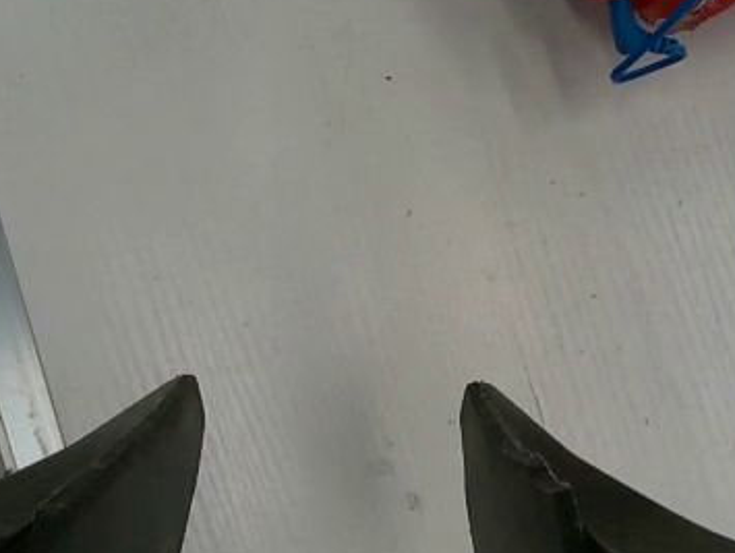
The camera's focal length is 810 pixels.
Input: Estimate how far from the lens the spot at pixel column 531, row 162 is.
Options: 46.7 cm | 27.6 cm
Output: 27.6 cm
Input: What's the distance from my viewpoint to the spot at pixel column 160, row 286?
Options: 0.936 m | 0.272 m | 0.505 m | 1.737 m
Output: 0.272 m
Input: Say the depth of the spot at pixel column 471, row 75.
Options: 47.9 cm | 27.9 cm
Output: 27.9 cm
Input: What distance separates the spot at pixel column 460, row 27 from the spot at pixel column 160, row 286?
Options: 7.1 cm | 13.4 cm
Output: 13.4 cm
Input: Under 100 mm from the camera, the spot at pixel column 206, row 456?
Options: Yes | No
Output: No
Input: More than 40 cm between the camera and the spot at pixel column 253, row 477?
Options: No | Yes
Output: No
